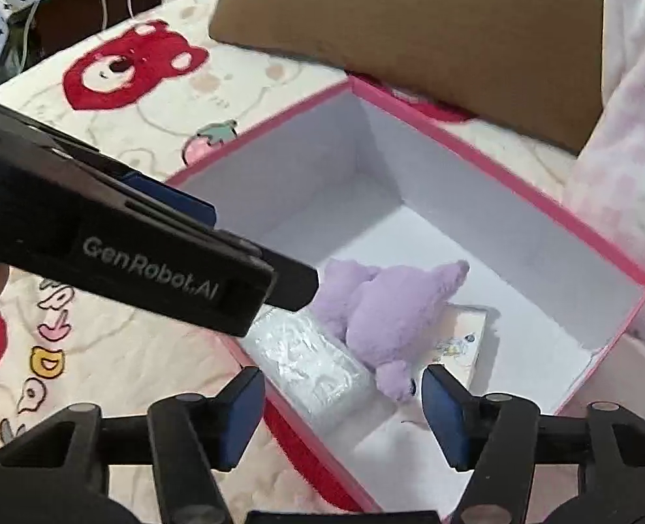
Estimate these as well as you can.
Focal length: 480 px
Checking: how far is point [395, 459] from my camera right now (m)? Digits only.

0.302

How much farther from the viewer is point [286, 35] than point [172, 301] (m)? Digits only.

0.485

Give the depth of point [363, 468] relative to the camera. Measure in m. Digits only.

0.301

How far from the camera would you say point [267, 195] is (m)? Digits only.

0.405

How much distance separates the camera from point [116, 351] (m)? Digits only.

0.369

